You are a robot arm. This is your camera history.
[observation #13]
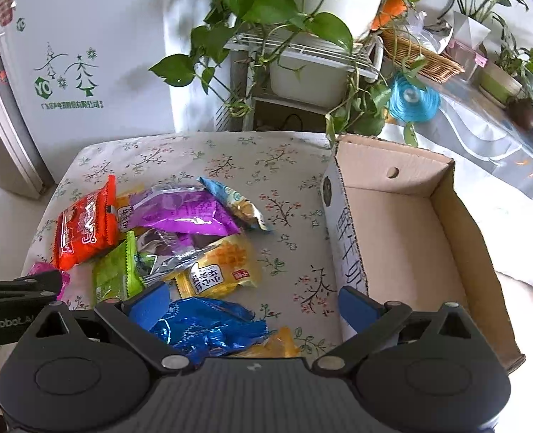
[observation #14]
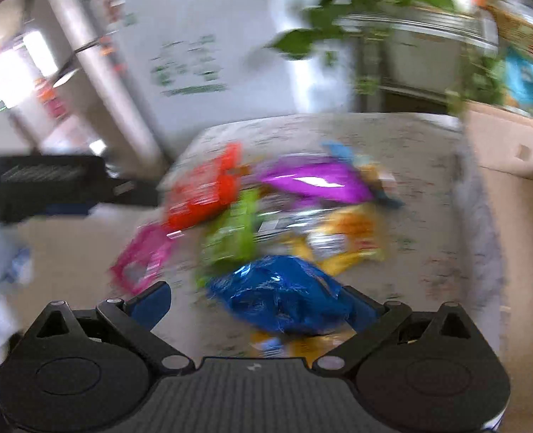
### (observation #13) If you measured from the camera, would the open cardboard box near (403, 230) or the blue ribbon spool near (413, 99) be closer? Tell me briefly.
Closer: the open cardboard box

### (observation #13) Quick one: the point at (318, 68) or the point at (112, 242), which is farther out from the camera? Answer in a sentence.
The point at (318, 68), it's more distant.

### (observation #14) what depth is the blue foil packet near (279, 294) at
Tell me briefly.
Looks like 14.4 centimeters.

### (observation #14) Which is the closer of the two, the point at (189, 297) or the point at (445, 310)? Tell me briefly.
Going with the point at (445, 310).

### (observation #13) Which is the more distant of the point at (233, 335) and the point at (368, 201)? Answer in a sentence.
It would be the point at (368, 201).

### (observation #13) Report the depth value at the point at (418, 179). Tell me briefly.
Maybe 33.2 centimeters.

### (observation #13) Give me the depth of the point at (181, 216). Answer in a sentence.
The depth is 22.8 centimeters.

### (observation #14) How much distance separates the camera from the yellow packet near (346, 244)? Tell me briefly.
Close to 21.9 centimeters.

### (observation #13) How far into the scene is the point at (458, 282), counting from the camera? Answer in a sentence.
Its depth is about 27.1 centimeters.

